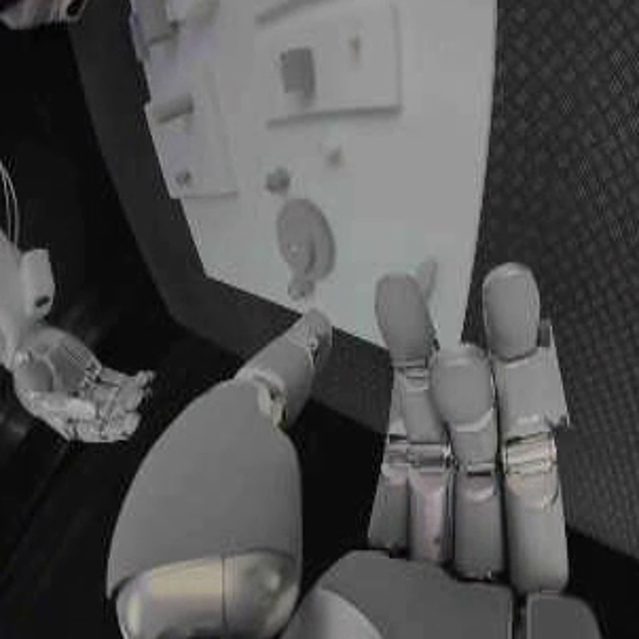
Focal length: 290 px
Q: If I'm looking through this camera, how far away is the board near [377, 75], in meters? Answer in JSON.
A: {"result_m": 0.153}
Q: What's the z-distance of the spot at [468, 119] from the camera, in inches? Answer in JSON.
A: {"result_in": 5.5}
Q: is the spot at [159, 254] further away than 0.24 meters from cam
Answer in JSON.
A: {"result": true}
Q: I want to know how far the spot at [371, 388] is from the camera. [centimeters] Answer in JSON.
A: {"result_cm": 31.6}
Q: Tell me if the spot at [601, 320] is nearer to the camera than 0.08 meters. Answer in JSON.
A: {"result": false}
